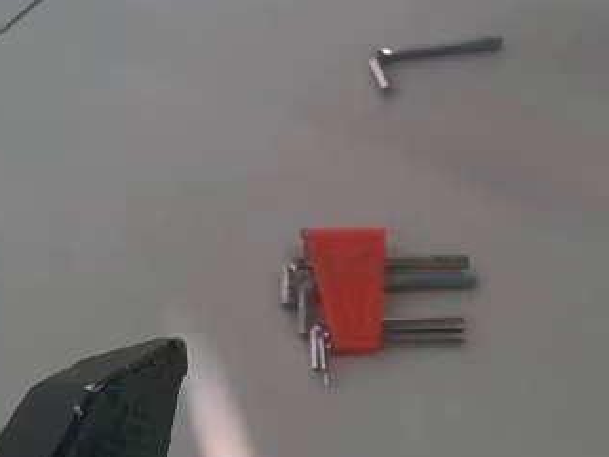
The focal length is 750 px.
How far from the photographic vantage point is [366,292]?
25.2 cm

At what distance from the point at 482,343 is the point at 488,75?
0.147 m

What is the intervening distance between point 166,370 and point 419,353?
155 mm

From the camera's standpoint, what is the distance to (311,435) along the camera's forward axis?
22.1cm

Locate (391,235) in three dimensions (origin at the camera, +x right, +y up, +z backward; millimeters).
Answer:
(32, -3, -276)

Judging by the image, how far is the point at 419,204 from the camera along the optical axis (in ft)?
0.942

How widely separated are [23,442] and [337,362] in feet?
0.572

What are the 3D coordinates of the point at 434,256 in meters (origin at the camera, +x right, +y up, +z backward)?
(0.047, -0.010, -0.270)

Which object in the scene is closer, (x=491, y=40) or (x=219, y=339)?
(x=219, y=339)

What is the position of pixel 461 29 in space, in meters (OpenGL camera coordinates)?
(0.075, 0.094, -0.365)

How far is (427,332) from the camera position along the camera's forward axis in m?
0.247

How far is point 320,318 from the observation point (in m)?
0.249

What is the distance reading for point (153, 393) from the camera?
9.1 centimetres

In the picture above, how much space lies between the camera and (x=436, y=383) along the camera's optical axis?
234mm

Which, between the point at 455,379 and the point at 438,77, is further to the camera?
the point at 438,77

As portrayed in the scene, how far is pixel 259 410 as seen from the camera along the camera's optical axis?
0.226m

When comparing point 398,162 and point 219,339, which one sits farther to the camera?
point 398,162

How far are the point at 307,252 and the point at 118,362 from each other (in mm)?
179

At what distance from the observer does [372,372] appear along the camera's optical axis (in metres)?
0.236

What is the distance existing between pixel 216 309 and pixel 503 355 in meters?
0.096
